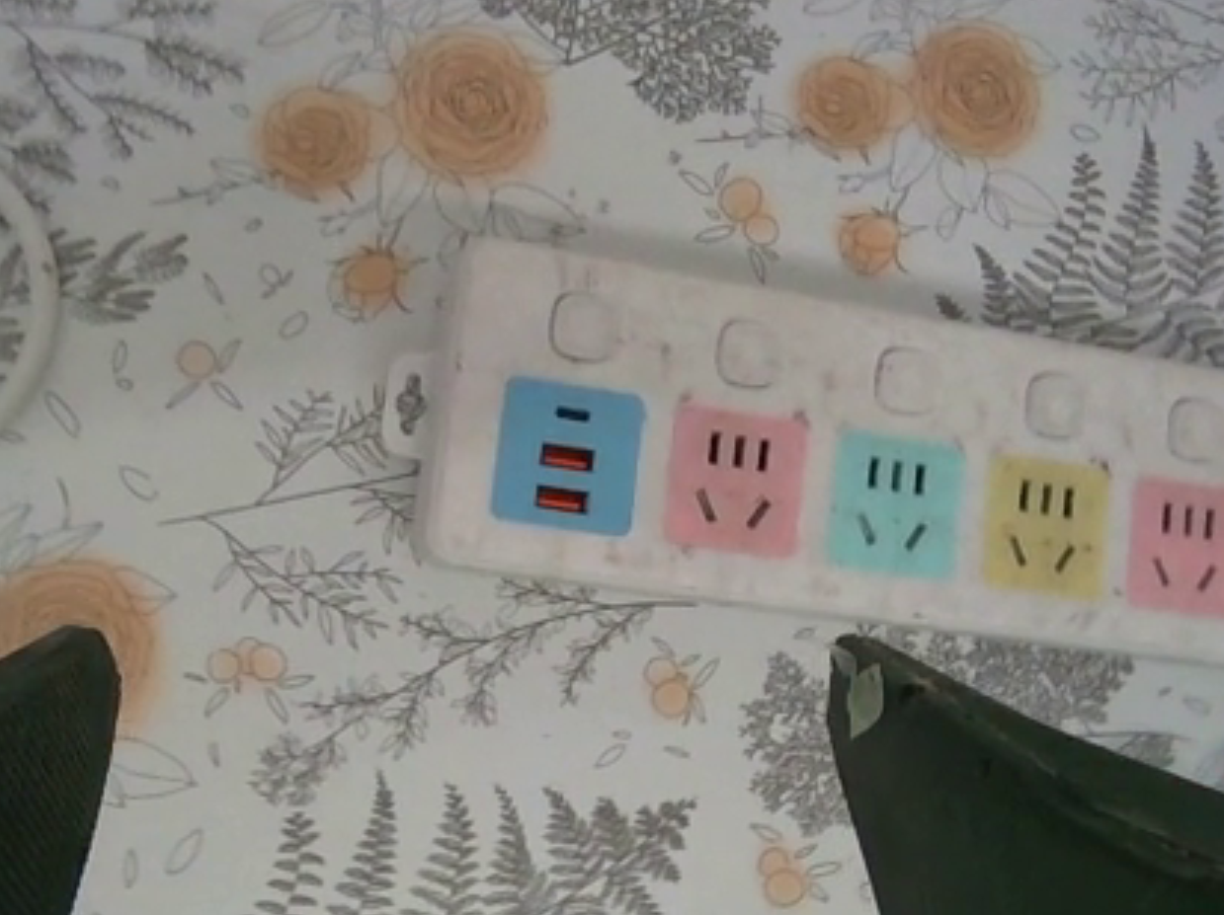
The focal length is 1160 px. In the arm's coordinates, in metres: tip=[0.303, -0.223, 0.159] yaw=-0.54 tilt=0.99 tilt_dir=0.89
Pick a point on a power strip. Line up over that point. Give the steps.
Power strip: pixel (914, 478)
Going straight down, the gripper lands at: (354, 644)
Offset right in the image ~ 0.135 m
Offset up in the image ~ 0.041 m
Image right, in the arm's axes = (cos(yaw), sin(yaw)) = (cos(-0.54), sin(-0.54)) = (0.858, -0.514)
Image up, in the arm's axes = (-sin(yaw), cos(yaw)) = (0.514, 0.858)
Move = offset right * image right + offset up * image up = 0.135 * (0.858, -0.514) + 0.041 * (0.514, 0.858) = (0.137, -0.034) m
New position = tip + move = (0.303, -0.223) + (0.137, -0.034) = (0.440, -0.257) m
Distance to move = sqrt(0.137**2 + (-0.034)**2) = 0.141 m
Lined up already (within 0.02 m)? 0.141 >= 0.02, so no
